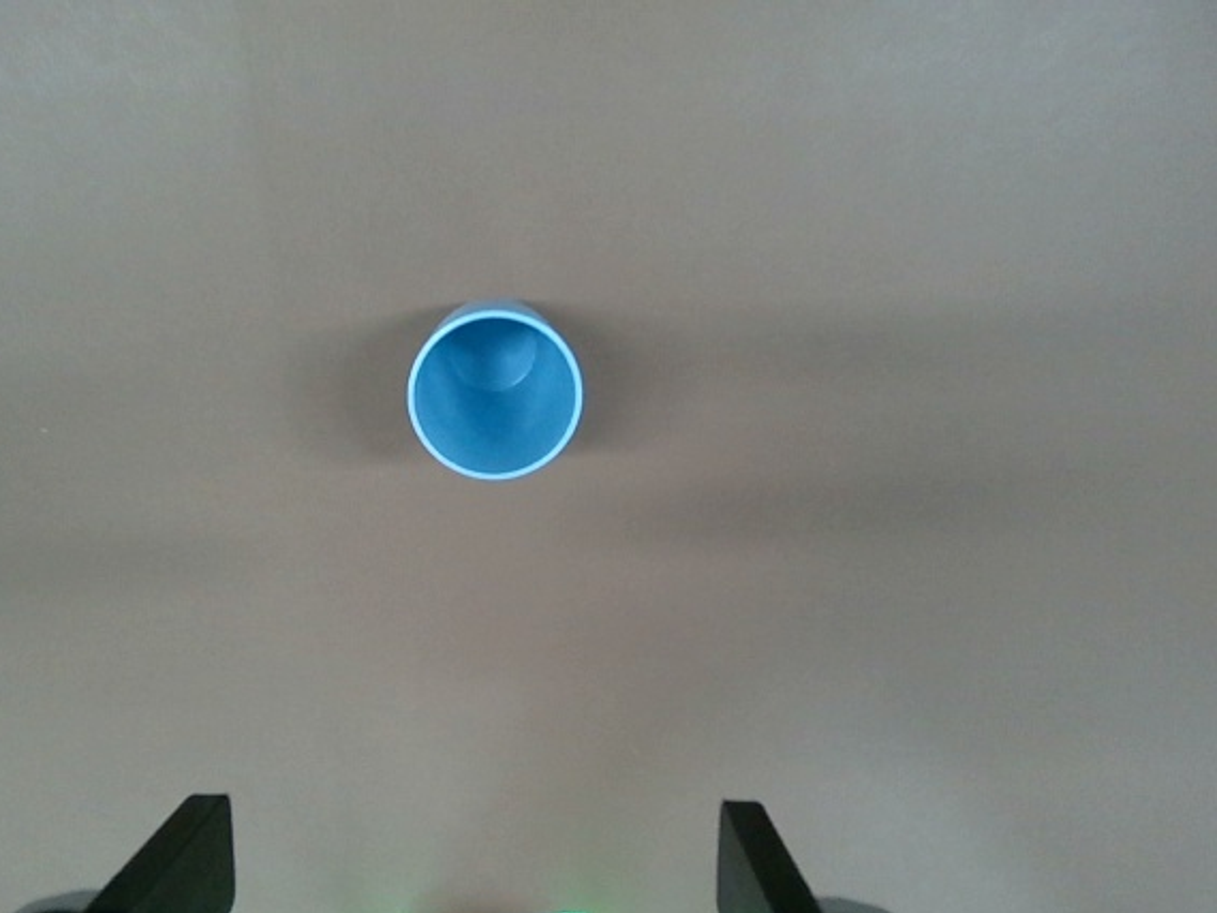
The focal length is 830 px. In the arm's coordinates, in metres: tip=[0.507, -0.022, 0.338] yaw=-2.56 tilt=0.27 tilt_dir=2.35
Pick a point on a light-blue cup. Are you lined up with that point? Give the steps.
Light-blue cup: pixel (497, 390)
Going straight down, the gripper lands at: (480, 422)
Offset right in the picture: about 0.009 m
Offset up in the picture: about 0.007 m
Picture right, in the arm's axes = (cos(yaw), sin(yaw)) = (cos(-2.56), sin(-2.56)) = (-0.836, -0.549)
Picture up, in the arm's axes = (-sin(yaw), cos(yaw)) = (0.549, -0.836)
Move = offset right * picture right + offset up * picture up = 0.009 * (-0.836, -0.549) + 0.007 * (0.549, -0.836) = (-0.004, -0.011) m
Goal = tip + move = (0.507, -0.022) + (-0.004, -0.011) = (0.503, -0.033) m
Length of the move = sqrt((-0.004)^2 + (-0.011)^2) = 0.012 m
Lined up (within 0.02 m)? 0.012 < 0.02, so yes
